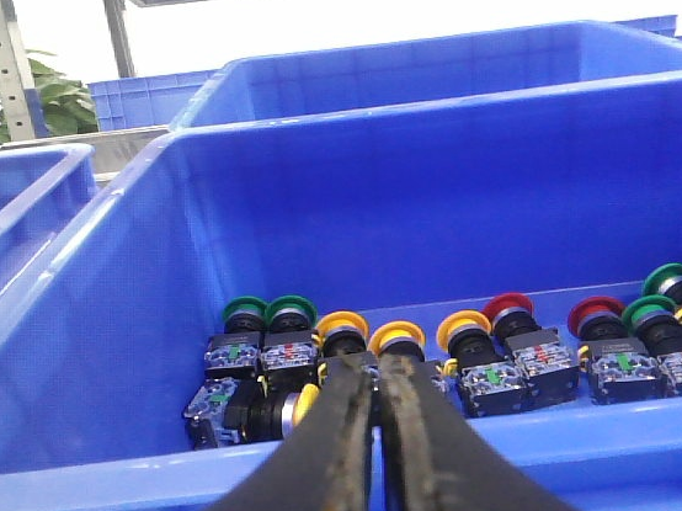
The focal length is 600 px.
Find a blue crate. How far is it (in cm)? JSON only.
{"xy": [277, 86], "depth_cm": 72.8}
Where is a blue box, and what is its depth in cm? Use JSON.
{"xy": [129, 102], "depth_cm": 144.1}
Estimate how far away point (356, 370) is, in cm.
12.7
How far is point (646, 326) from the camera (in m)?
0.392
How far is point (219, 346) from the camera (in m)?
0.410
